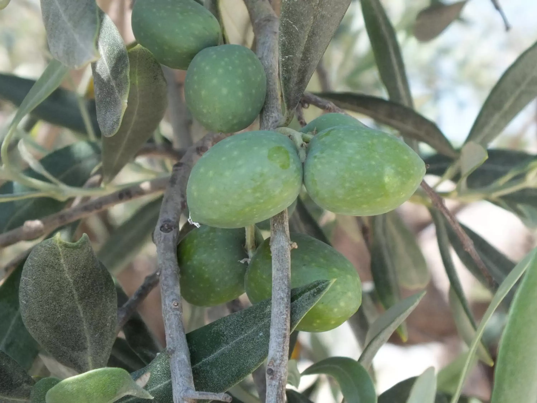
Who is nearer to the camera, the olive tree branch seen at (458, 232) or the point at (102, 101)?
the point at (102, 101)
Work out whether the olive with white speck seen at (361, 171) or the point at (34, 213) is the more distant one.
the point at (34, 213)
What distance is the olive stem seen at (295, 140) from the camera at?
14.7 cm
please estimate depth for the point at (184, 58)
17.2 cm
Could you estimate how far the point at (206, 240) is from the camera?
17.2 cm
